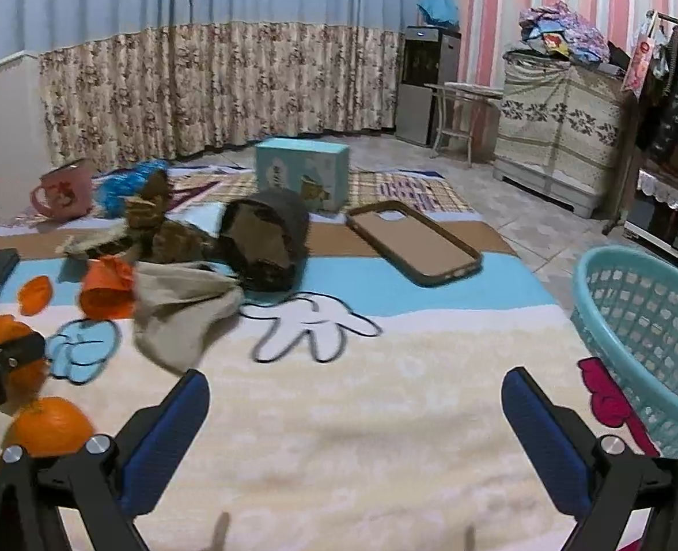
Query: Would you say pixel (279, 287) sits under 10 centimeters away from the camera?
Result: no
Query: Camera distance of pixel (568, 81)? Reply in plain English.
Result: It's 145.9 centimeters away.
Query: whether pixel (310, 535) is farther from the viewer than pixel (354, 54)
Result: no
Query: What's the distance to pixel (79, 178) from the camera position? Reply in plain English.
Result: Close to 36.4 centimeters.
